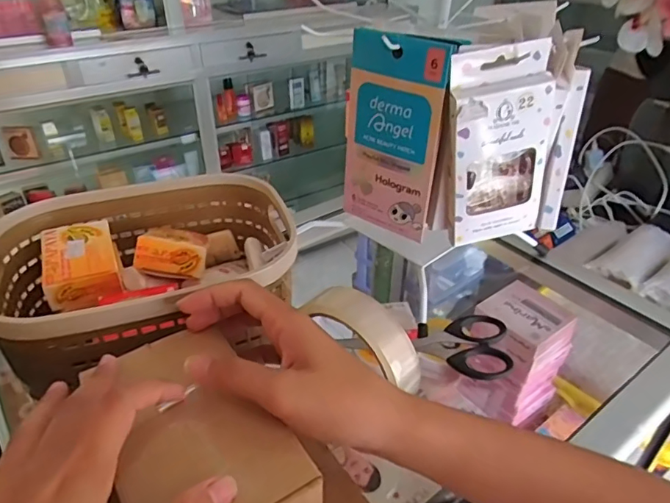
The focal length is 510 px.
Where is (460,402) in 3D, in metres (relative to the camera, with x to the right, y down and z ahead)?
(0.149, 0.179, 0.605)

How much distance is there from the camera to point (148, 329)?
331mm

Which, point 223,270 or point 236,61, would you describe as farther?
point 236,61

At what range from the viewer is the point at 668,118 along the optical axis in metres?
1.037

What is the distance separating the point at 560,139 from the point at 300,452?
0.280m

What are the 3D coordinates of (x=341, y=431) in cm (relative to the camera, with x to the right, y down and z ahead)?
(0.3, 9.0, 25.7)

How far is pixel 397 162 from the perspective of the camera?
14.79 inches

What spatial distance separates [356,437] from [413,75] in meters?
0.231

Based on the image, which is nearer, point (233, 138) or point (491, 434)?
point (491, 434)

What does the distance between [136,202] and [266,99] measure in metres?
1.593

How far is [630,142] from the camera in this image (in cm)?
106.4

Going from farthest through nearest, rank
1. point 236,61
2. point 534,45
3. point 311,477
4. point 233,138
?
point 233,138 → point 236,61 → point 534,45 → point 311,477

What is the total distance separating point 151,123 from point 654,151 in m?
1.432

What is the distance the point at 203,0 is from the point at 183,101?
700 mm

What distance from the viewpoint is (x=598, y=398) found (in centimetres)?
57.3

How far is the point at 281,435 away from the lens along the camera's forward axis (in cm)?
26.1

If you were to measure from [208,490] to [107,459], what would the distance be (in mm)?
44

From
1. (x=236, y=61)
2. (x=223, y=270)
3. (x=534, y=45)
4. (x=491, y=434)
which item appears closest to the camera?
(x=491, y=434)

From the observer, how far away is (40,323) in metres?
0.304

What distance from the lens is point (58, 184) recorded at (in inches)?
63.00

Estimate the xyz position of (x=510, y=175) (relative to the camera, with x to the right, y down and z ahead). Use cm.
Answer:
(12.9, -5.6, 37.2)

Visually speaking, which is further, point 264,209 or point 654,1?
point 654,1

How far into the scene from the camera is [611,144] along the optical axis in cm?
111.2
